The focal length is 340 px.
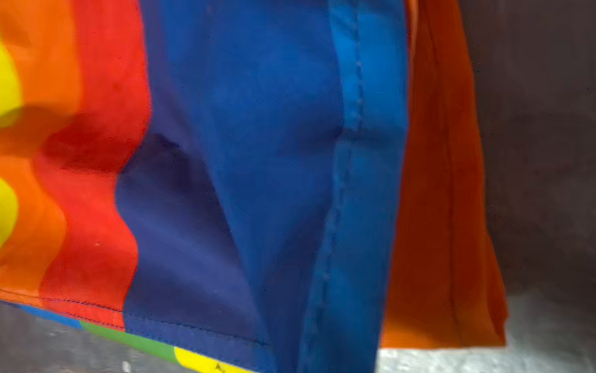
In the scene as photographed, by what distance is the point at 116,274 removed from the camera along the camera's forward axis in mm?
210

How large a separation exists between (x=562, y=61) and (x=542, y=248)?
54mm

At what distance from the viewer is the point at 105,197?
194mm

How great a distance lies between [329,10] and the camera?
0.321ft

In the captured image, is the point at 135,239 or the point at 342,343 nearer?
the point at 342,343

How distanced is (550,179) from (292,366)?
3.59 inches

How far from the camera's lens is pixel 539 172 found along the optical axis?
0.103 metres

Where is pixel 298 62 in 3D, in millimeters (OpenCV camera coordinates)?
(0, -36, 100)

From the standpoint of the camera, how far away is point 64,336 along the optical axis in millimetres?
305

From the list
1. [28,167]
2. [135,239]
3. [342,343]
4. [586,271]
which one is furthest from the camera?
[28,167]

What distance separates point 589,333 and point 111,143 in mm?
221

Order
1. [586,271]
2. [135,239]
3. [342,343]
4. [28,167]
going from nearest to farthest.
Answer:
[342,343] < [586,271] < [135,239] < [28,167]

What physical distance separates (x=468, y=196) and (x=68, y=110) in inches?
9.01

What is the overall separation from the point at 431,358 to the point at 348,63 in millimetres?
104

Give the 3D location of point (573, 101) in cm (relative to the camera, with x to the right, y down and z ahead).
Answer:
(8.2, -2.4, 9.6)

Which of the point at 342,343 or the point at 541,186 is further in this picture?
the point at 541,186

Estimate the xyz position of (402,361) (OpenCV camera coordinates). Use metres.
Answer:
(0.040, 0.062, 0.136)

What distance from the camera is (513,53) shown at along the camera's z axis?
0.335 ft

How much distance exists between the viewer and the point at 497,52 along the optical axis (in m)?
0.104

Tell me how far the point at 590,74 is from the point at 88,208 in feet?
0.799

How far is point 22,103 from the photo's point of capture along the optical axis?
229 mm

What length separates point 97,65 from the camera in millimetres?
194
